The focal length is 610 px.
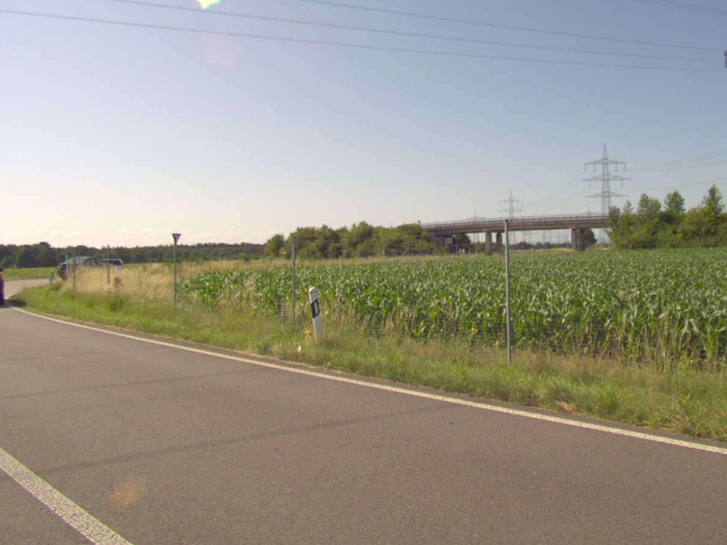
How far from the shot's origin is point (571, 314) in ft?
39.4

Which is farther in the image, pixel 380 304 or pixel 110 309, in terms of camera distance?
pixel 110 309

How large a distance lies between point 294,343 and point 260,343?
64 centimetres

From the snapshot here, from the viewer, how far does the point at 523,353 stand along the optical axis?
10.6 m

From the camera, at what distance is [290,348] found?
9.94 meters

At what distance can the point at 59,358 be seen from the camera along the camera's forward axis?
33.9 ft

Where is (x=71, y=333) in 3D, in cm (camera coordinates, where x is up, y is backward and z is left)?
(-127, -1384, 627)

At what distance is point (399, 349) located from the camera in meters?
11.1

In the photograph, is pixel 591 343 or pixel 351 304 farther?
pixel 351 304

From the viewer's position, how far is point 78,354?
10.7 metres

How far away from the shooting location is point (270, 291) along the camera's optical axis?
1941 centimetres

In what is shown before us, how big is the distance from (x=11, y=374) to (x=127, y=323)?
5.44 meters

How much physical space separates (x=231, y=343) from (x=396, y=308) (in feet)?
16.6

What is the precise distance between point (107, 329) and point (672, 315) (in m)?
12.3

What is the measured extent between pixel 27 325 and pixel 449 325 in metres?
10.8

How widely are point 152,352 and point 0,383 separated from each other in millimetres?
2509

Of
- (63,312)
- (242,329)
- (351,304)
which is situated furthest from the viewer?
(63,312)

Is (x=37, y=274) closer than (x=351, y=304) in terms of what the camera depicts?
No

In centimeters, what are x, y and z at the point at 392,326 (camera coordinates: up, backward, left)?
(-121, -1407, -71)

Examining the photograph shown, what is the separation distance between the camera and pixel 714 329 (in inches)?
346

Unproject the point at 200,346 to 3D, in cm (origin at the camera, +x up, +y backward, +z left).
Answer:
(-129, -1122, 288)

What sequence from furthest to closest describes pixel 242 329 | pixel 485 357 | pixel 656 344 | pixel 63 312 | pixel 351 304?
pixel 63 312 → pixel 351 304 → pixel 242 329 → pixel 485 357 → pixel 656 344

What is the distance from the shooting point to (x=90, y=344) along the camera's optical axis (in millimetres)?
12183
